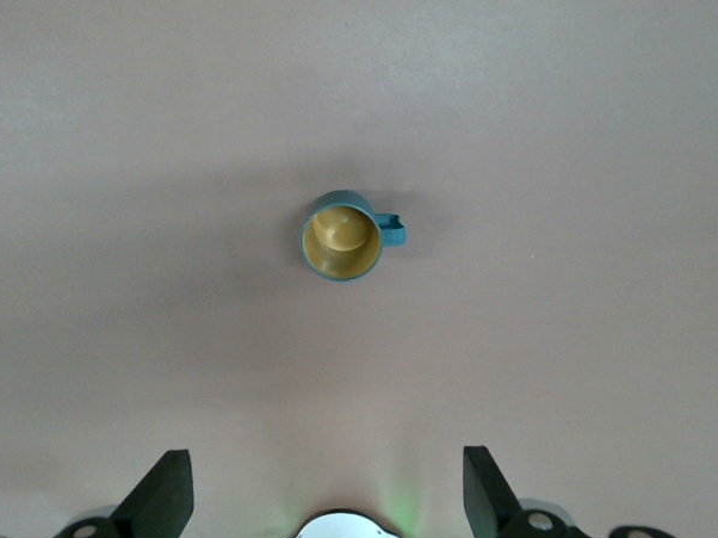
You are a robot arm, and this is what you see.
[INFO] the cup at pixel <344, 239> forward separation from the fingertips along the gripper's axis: 39.9 centimetres
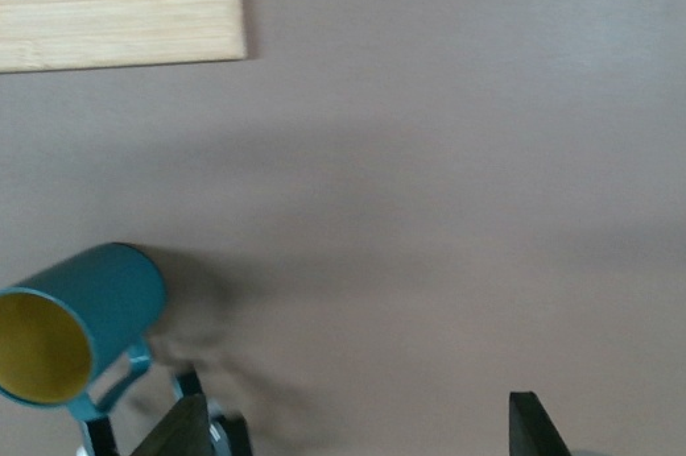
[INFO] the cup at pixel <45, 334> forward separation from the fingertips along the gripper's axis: 18.5 centimetres
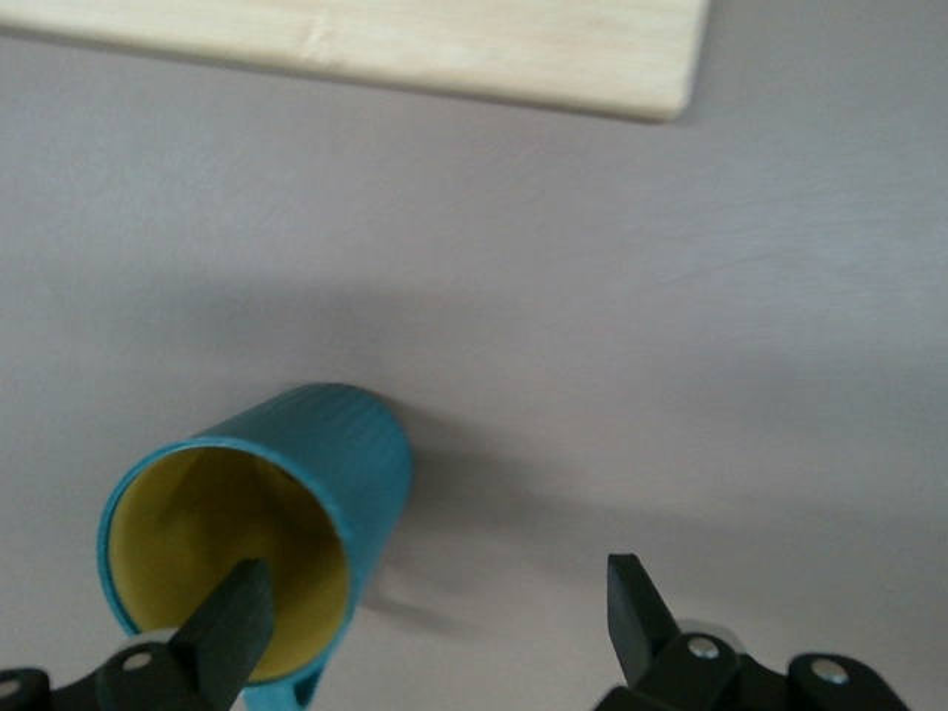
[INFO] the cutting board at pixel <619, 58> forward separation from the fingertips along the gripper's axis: 6.6 centimetres
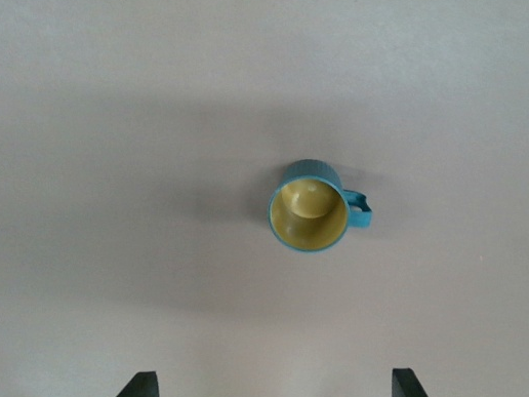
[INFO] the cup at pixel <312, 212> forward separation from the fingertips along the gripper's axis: 33.5 centimetres
